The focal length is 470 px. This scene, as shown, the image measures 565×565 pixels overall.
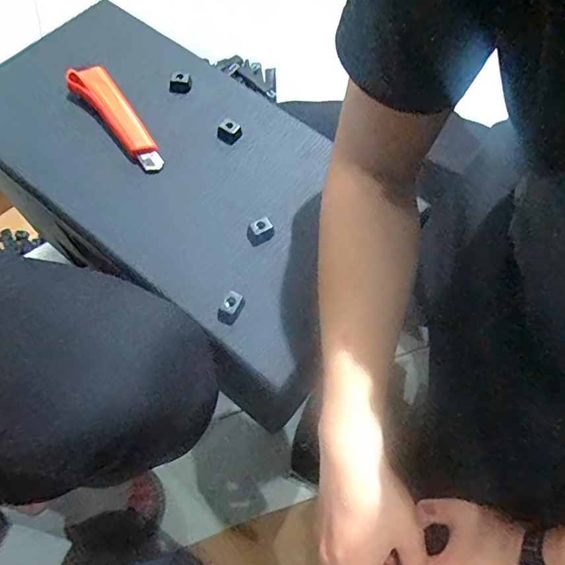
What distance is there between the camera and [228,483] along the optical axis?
694mm

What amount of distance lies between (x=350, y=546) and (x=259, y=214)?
294mm

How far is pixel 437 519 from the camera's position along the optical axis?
46.3cm

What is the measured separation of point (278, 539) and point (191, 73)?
618 mm

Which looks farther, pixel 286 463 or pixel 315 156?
pixel 286 463

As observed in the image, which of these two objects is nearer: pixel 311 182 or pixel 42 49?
pixel 311 182

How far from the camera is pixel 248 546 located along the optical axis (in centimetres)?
64.9

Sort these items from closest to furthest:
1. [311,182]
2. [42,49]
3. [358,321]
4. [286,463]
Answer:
[358,321] < [311,182] < [42,49] < [286,463]

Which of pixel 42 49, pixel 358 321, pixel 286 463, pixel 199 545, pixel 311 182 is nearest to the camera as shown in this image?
pixel 358 321

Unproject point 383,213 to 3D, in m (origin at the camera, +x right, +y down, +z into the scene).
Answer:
(0.081, -0.055, 0.375)

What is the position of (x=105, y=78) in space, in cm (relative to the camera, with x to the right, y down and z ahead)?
(-18.4, -21.3, 49.0)

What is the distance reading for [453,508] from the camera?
463 mm

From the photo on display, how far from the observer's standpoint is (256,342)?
40.2 centimetres

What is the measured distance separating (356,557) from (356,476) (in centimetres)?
6.0

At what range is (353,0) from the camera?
33.2 centimetres

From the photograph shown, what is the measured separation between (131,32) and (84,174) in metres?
0.165

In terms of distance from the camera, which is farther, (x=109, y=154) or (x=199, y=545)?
(x=199, y=545)

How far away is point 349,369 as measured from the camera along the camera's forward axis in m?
0.347

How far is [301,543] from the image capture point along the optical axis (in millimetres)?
667

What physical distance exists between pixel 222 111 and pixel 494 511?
478 mm

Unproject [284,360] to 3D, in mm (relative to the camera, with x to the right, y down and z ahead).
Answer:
(1, 66, 395)

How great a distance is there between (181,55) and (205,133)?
4.00 inches

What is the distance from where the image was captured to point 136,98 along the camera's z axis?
1.605 ft
